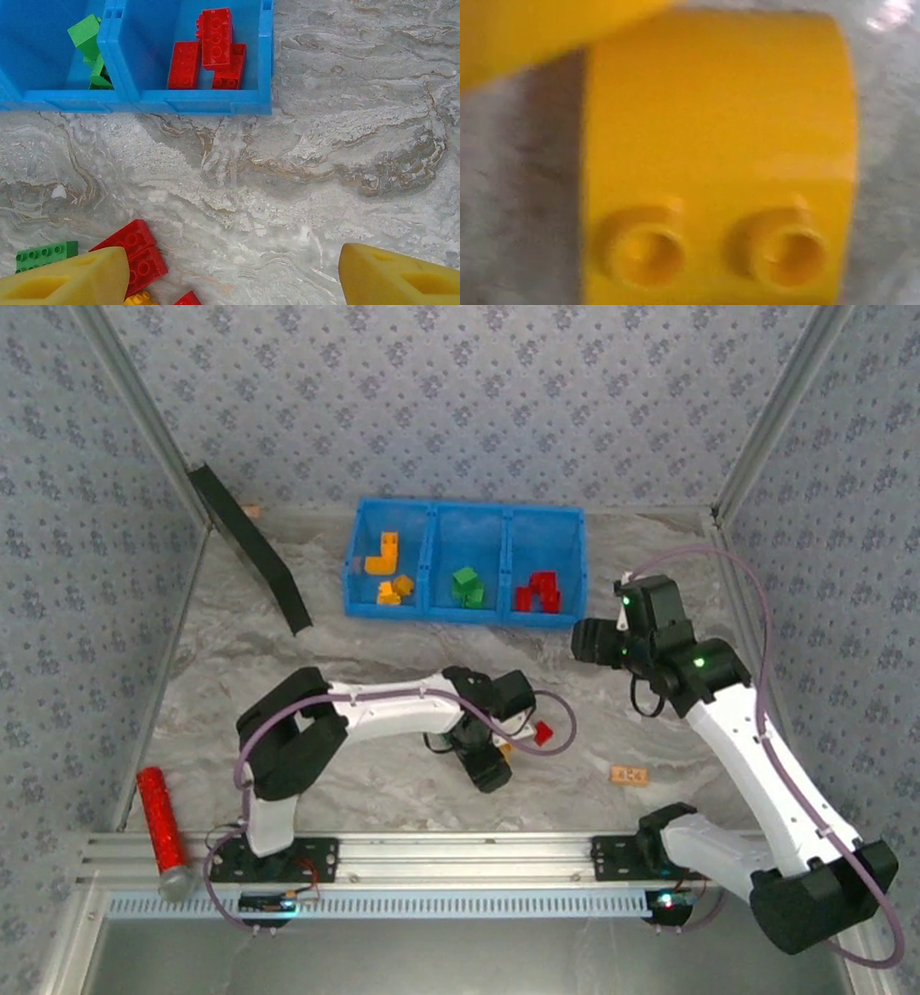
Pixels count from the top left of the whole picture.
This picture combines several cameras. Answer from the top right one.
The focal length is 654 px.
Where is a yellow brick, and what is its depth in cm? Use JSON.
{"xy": [718, 232], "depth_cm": 7.5}
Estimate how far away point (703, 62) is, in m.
0.076
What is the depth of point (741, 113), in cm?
7.4
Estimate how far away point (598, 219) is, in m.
0.072
